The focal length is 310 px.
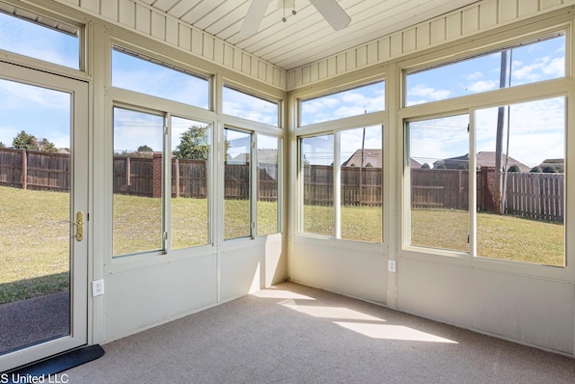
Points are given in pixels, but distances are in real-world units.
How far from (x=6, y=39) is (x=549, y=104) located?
4.01 metres

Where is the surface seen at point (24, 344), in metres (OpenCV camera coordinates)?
(-1.85, 1.07, 2.19)

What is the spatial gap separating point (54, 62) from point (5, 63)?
0.29 metres

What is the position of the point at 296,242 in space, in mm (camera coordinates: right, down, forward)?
(127, 686, 4152)

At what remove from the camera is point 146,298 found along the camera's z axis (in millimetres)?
2784

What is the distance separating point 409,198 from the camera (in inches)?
126

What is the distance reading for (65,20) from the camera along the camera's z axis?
235 centimetres

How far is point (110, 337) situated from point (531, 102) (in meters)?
3.94

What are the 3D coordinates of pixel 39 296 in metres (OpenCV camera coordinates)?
(-1.81, 0.76, 2.27)

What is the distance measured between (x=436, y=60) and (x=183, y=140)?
260 centimetres

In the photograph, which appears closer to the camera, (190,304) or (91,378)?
(91,378)

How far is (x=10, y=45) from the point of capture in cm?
211

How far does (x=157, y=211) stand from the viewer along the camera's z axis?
290 cm

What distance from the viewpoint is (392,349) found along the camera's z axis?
2.42 meters

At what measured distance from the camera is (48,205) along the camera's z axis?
2293 millimetres

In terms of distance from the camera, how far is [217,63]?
10.9 feet

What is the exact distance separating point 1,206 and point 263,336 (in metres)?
2.14

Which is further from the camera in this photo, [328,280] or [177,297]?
[328,280]

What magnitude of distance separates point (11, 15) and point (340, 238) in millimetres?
3492

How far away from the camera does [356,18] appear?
9.34 feet

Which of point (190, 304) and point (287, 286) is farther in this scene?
point (287, 286)

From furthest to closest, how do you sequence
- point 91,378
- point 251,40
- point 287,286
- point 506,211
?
point 287,286
point 251,40
point 506,211
point 91,378

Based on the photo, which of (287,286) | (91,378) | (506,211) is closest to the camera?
(91,378)
